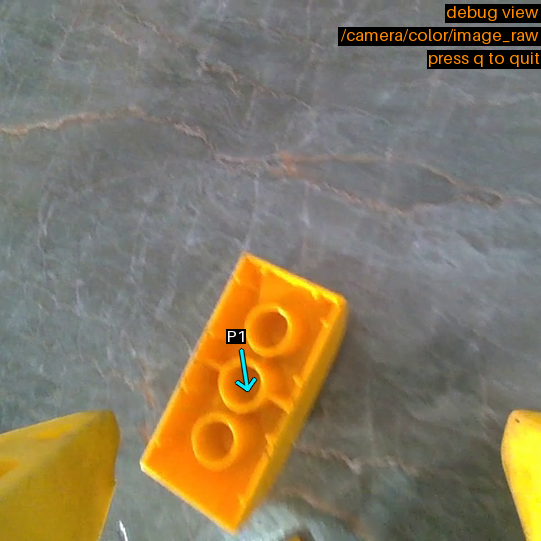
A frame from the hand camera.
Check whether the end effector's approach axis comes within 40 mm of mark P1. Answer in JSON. {"estimate": true}
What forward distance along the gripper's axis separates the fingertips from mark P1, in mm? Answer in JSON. {"estimate_mm": 25}
